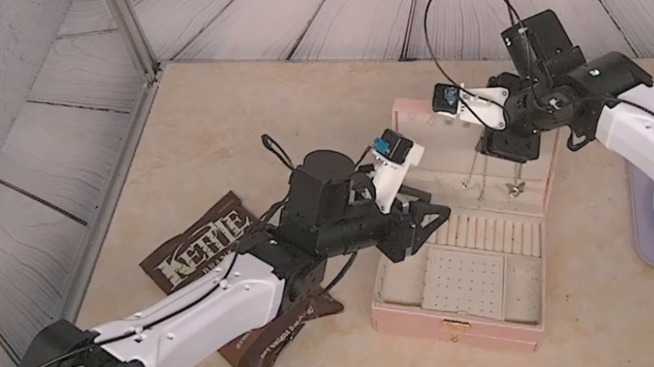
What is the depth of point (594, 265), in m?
0.961
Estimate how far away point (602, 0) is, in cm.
116.5
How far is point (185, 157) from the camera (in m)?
1.105
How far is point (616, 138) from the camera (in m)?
0.592
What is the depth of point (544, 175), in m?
0.896
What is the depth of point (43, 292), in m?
0.932
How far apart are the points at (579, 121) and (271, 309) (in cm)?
34.9
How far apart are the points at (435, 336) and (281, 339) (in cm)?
21.0
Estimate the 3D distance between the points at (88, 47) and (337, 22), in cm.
42.9
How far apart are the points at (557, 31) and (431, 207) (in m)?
0.257
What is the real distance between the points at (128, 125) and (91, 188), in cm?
16.8
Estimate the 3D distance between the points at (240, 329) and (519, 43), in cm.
40.1
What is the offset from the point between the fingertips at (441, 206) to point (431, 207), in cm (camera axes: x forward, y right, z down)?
-5.4, -1.5, -0.7
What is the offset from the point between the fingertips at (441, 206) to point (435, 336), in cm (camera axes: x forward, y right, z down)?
5.6, -0.6, 18.9
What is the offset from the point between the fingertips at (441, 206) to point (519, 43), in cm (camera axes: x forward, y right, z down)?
-13.1, 7.9, -19.7
